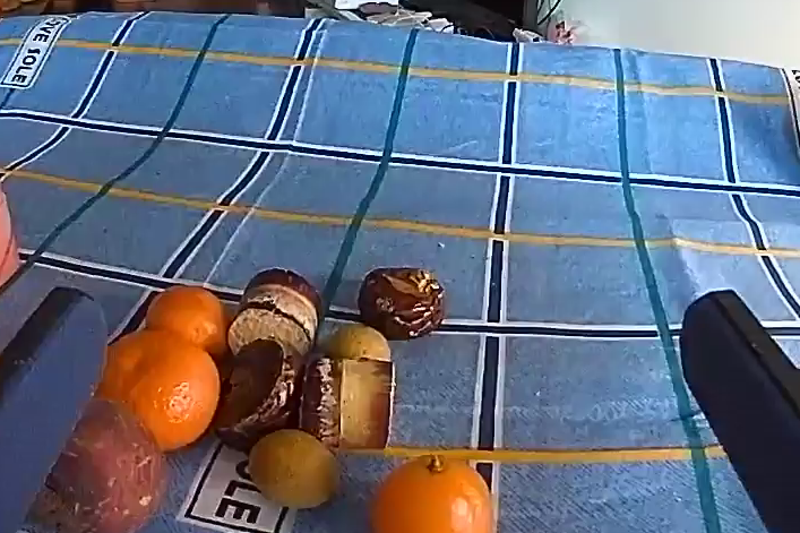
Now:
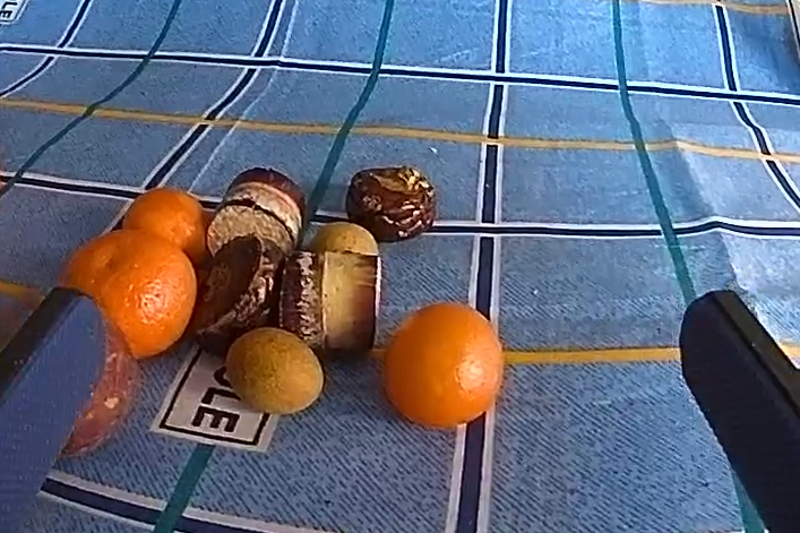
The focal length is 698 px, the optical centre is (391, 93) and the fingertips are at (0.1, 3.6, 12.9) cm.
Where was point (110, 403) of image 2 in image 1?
[144, 501]
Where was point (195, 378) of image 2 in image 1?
[217, 471]
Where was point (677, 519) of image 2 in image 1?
out of view
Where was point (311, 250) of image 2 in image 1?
[329, 355]
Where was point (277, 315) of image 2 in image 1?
[297, 417]
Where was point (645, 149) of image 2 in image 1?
[645, 247]
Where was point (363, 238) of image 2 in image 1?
[377, 342]
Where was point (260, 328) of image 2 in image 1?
[281, 430]
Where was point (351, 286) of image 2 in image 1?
[368, 394]
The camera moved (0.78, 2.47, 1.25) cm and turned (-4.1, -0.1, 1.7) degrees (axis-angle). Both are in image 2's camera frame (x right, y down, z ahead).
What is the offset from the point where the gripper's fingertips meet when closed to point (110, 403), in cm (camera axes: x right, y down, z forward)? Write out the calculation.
Same point in image 1: (144, 501)
Lens distortion: too large to triangulate
Depth by eye ≈ 16.3 cm
Right of the camera ≈ -7.6 cm
Down from the camera ≈ 8.3 cm
Offset = (right, down, depth) - fingertips = (-7.6, 8.3, 16.3) - (0.1, 3.6, 12.9) = (-7.7, 4.7, 3.4) cm
Would the fingertips close on that exact spot? no
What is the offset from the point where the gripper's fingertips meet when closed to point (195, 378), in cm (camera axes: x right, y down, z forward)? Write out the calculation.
Same point in image 1: (217, 471)
Lens distortion: too large to triangulate
Depth by eye ≈ 20.8 cm
Right of the camera ≈ -6.4 cm
Down from the camera ≈ 9.3 cm
Offset = (right, down, depth) - fingertips = (-6.4, 9.3, 20.8) - (0.1, 3.6, 12.9) = (-6.5, 5.7, 7.9) cm
Would the fingertips close on that exact spot? no
